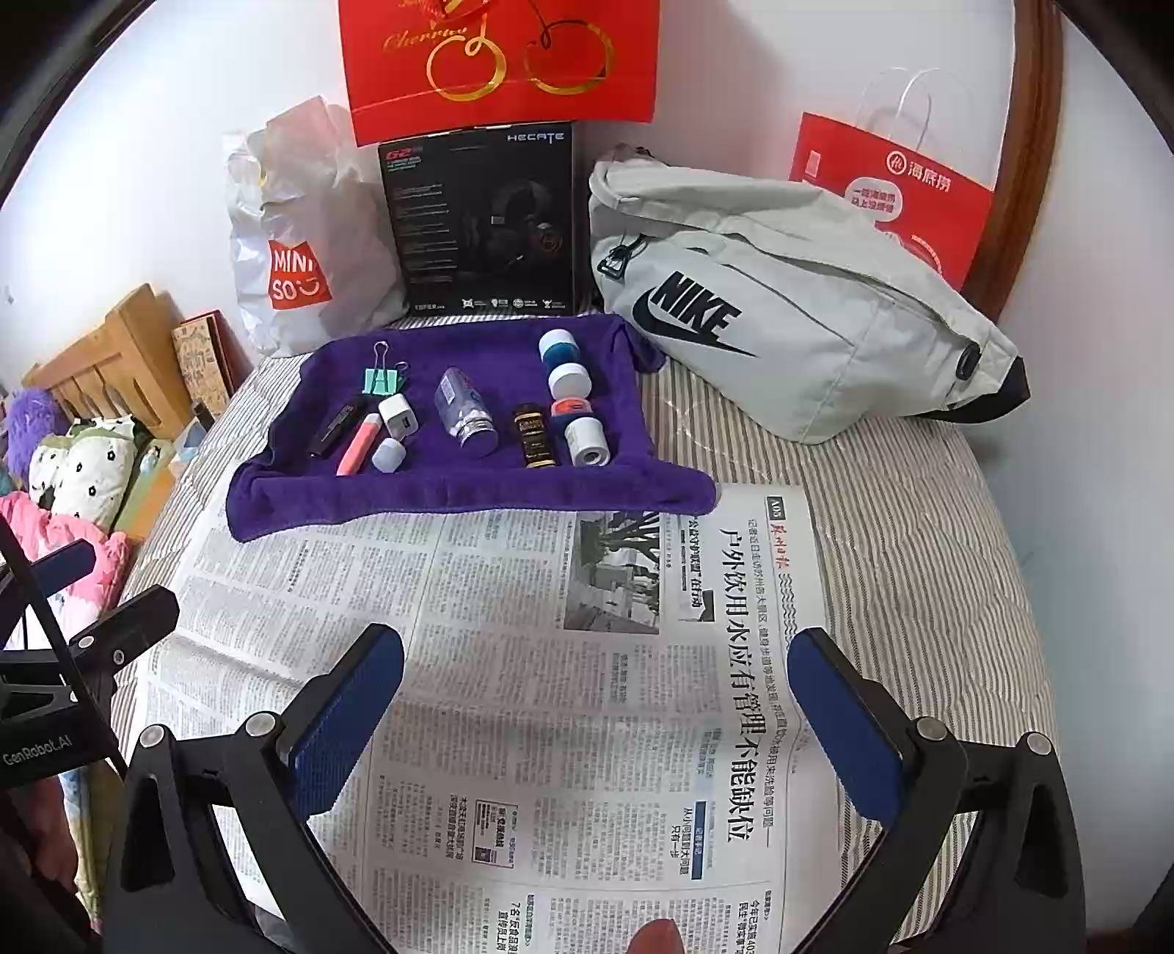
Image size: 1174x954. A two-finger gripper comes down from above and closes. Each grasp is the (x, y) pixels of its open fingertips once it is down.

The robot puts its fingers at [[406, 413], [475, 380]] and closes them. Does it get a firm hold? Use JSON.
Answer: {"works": false, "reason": "slips"}

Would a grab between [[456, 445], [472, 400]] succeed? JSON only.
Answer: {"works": false, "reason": "too_narrow"}

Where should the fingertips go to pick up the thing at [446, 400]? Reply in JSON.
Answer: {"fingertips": [[435, 434], [493, 409]]}

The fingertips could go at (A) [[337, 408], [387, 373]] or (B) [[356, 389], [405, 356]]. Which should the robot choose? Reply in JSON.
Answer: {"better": "B", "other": "finger_hits_object"}

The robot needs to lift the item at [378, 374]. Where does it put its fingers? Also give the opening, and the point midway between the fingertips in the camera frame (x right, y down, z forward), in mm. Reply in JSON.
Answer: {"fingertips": [[362, 391], [407, 359]], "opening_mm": 60, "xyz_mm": [-212, -125, 407]}

